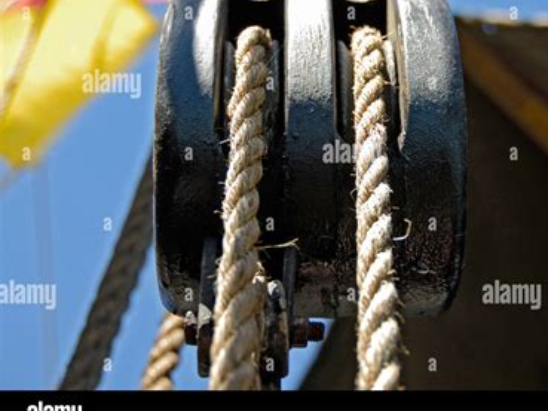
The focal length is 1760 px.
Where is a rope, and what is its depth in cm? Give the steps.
Pixel: (241, 226)
Edge pixels: (235, 386), (253, 27)
Size in the image = sqrt((253 - 235)^2 + (386 - 27)^2) = 359 px
True size: about 17.0 cm
Distance = focal length * true size / size in the image = 1760 * 17.0 / 359 = 83.3 cm
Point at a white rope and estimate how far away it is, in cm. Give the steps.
Pixel: (373, 223)
Edge pixels: (367, 27), (379, 389)
Size in the image = sqrt((379 - 367)^2 + (389 - 27)^2) = 362 px
True size: about 17.4 cm
Distance = focal length * true size / size in the image = 1760 * 17.4 / 362 = 84.6 cm
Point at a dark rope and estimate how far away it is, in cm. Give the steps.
Pixel: (113, 293)
Edge pixels: (77, 388), (149, 159)
Size in the image = sqrt((149 - 77)^2 + (388 - 159)^2) = 240 px
True size: about 18.6 cm
Distance = focal length * true size / size in the image = 1760 * 18.6 / 240 = 136.4 cm
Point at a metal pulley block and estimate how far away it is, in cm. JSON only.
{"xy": [312, 140], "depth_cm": 90.6}
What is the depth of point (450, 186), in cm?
90.7
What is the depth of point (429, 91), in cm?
90.9
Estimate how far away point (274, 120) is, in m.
0.92
